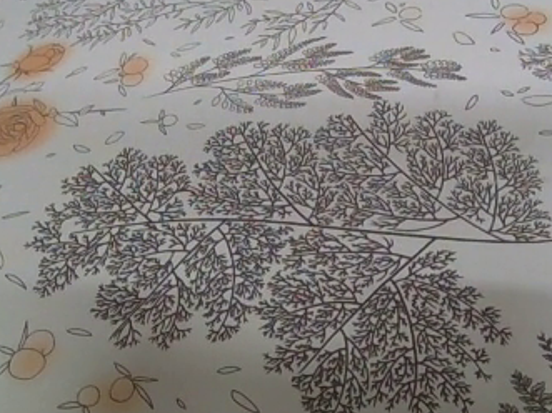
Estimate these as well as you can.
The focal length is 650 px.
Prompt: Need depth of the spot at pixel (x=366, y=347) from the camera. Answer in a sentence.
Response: The spot at pixel (x=366, y=347) has a depth from the camera of 16.6cm.

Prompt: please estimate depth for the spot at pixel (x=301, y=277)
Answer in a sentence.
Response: The spot at pixel (x=301, y=277) is at a depth of 18.2cm.

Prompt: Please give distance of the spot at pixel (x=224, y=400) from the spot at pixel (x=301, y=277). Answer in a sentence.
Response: The spot at pixel (x=301, y=277) lies at a distance from the spot at pixel (x=224, y=400) of about 3.9cm.

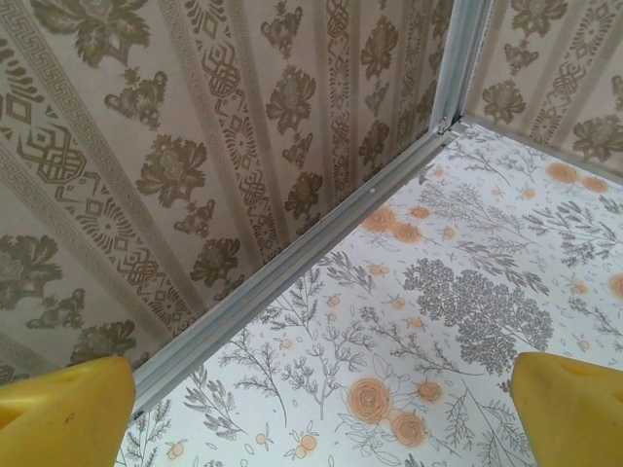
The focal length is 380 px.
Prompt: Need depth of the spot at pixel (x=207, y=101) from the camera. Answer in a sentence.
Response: The spot at pixel (x=207, y=101) has a depth from the camera of 31.5cm.

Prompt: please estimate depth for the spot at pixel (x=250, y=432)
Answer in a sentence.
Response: The spot at pixel (x=250, y=432) is at a depth of 33.8cm.

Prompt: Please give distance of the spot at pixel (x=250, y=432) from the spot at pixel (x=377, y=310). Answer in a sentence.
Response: The spot at pixel (x=377, y=310) lies at a distance from the spot at pixel (x=250, y=432) of about 17.0cm.

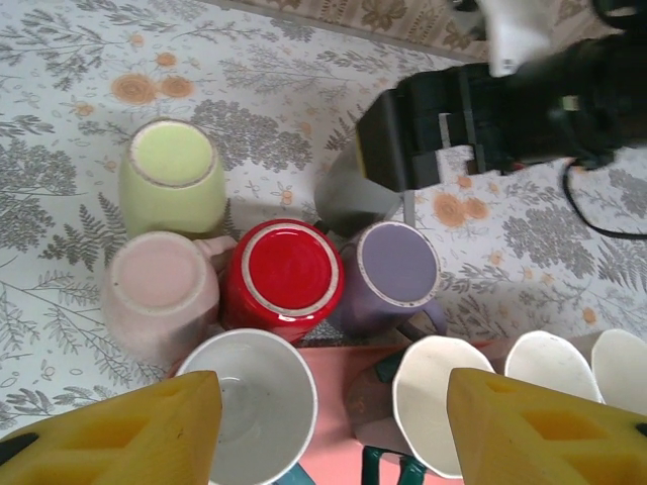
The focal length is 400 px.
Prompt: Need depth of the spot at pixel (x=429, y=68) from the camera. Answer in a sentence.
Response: The spot at pixel (x=429, y=68) has a depth from the camera of 57.2cm.

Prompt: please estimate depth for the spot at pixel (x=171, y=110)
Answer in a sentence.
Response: The spot at pixel (x=171, y=110) is at a depth of 40.0cm.

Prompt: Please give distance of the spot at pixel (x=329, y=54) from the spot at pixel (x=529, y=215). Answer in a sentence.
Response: The spot at pixel (x=529, y=215) lies at a distance from the spot at pixel (x=329, y=54) of about 33.7cm.

